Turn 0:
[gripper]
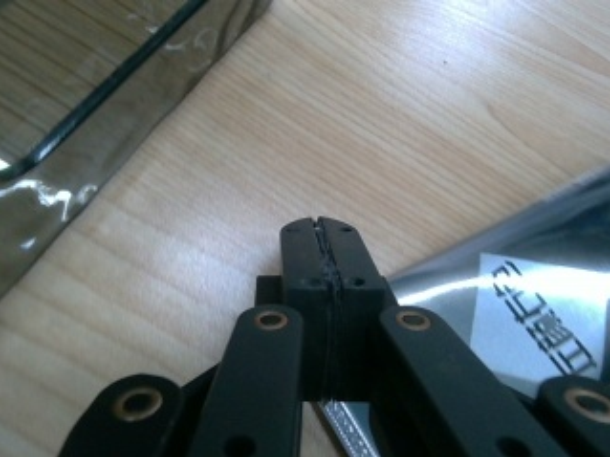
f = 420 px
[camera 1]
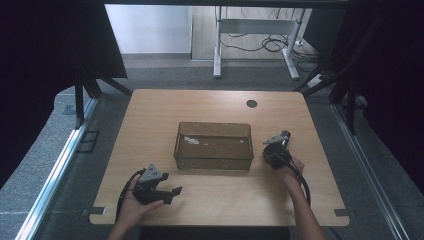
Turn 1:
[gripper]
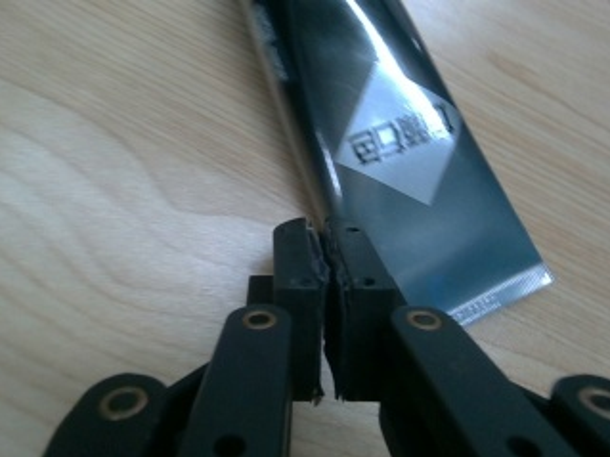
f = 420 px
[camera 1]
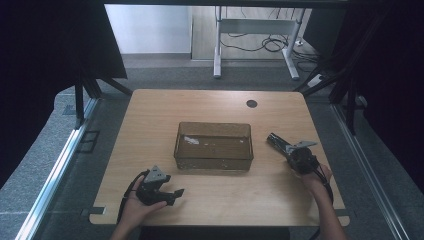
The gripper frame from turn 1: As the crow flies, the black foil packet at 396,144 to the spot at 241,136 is 4.6 cm.
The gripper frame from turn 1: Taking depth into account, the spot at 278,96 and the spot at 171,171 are 3.7 cm apart.
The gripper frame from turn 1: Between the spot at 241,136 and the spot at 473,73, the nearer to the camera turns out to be the spot at 241,136.
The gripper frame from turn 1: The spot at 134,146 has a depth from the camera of 11.7 cm.
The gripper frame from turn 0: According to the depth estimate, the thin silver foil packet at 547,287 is 10.3 cm from the camera.
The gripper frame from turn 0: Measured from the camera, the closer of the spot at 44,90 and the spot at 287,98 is the spot at 44,90.
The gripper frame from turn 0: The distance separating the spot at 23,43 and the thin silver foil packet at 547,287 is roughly 11.8 cm.
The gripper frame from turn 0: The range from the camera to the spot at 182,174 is 11.9 cm.
